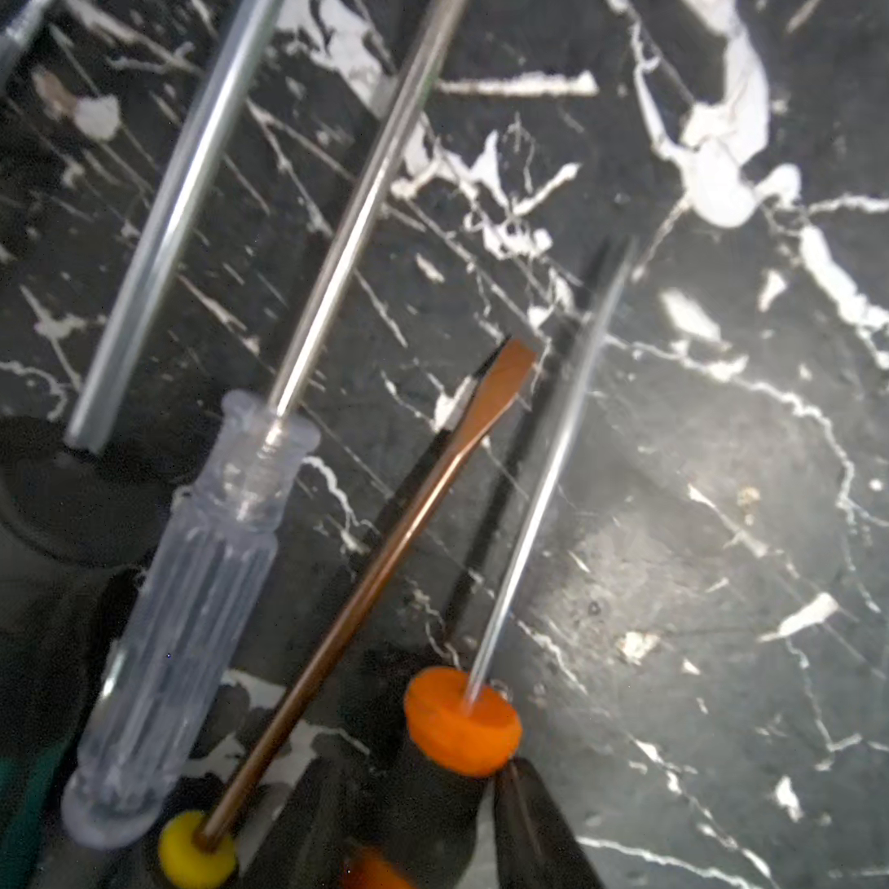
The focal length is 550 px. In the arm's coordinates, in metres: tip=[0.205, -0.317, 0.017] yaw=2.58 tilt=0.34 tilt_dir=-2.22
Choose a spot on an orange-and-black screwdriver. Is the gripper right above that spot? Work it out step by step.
Orange-and-black screwdriver: at (464, 719)
Spot straight below the gripper: (423, 759)
Offset right in the picture ≈ 0.007 m
Offset up in the picture ≈ 0.015 m
Picture right, in the arm's axes = (cos(yaw), sin(yaw)) = (cos(2.58), sin(2.58)) = (-0.846, 0.533)
Picture up, in the arm's axes = (-sin(yaw), cos(yaw)) = (-0.533, -0.846)
Move = offset right × picture right + offset up × picture up = 0.007 × (-0.846, 0.533) + 0.015 × (-0.533, -0.846) = (-0.014, -0.009) m
Goal = tip + move = (0.205, -0.317) + (-0.014, -0.009) = (0.191, -0.326) m
Distance to move = √((-0.014)² + (-0.009)²) = 0.017 m
Lined up (within 0.02 m)? 0.017 < 0.02, so yes
